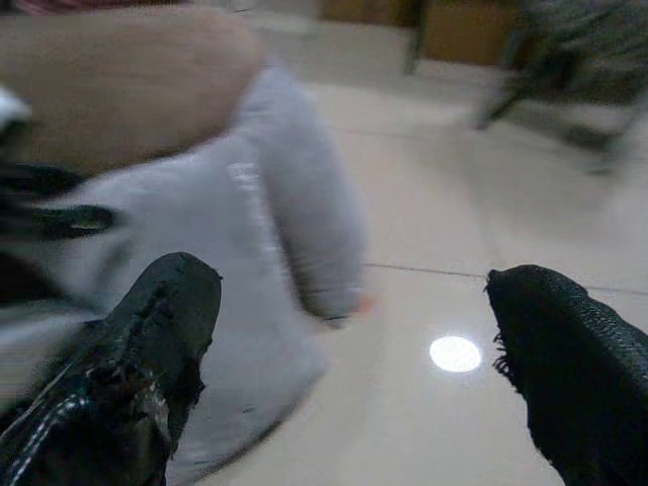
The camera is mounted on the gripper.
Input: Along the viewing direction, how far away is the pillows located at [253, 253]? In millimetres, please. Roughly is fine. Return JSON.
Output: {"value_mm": 491}
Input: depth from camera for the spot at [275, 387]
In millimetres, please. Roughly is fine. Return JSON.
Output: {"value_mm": 565}
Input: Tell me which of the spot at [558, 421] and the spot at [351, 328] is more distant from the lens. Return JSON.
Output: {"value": "spot at [351, 328]"}
